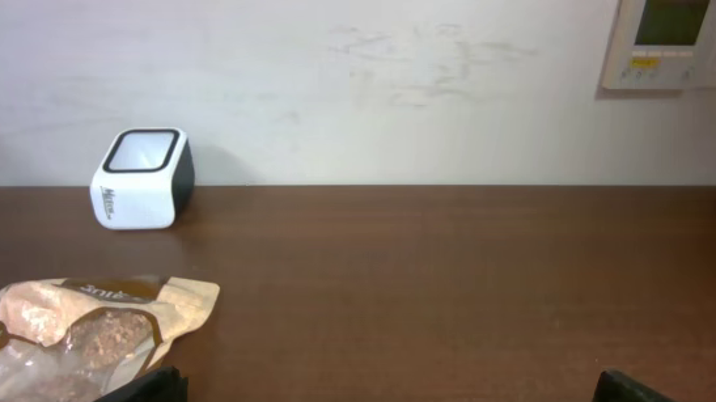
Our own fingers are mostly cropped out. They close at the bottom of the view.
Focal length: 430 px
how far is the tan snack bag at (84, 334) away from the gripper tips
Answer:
0.298 m
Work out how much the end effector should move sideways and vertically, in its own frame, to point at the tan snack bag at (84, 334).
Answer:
0.216 m left; 0.118 m down
